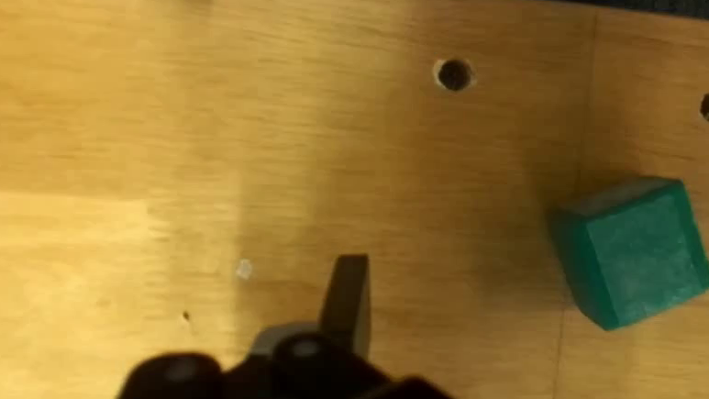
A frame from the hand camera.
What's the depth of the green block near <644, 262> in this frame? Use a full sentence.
Along the camera's viewing axis, the green block near <644, 262> is 17 centimeters out.
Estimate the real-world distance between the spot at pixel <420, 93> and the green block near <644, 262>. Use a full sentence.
Taking depth into account, the spot at pixel <420, 93> and the green block near <644, 262> are 8 centimeters apart.
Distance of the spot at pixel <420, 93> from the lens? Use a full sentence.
The distance from the camera to the spot at pixel <420, 93> is 20 centimeters.
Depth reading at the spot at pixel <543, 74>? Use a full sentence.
The distance between the lens and the spot at pixel <543, 74> is 20 centimeters.
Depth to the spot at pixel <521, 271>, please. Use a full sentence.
The image puts the spot at pixel <521, 271> at a depth of 20 centimeters.
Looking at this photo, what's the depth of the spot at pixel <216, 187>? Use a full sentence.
The image puts the spot at pixel <216, 187> at a depth of 20 centimeters.
